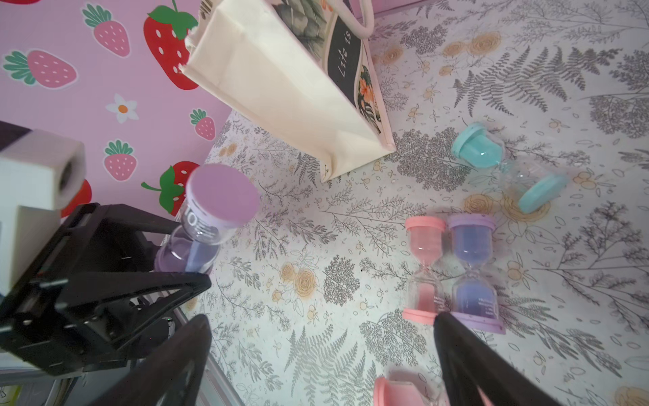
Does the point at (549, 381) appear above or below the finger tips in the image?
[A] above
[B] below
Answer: B
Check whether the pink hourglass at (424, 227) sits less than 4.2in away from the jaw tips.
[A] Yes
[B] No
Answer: B
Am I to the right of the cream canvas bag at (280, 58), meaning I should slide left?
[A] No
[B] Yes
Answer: B
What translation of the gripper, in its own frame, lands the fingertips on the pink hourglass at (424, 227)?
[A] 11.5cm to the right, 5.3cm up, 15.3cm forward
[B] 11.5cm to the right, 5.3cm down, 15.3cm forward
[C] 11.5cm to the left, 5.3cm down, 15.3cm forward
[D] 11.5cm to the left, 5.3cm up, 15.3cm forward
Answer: B
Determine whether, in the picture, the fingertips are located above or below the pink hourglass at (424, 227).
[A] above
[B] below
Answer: B
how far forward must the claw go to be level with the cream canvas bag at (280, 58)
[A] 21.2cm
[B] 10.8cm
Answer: A
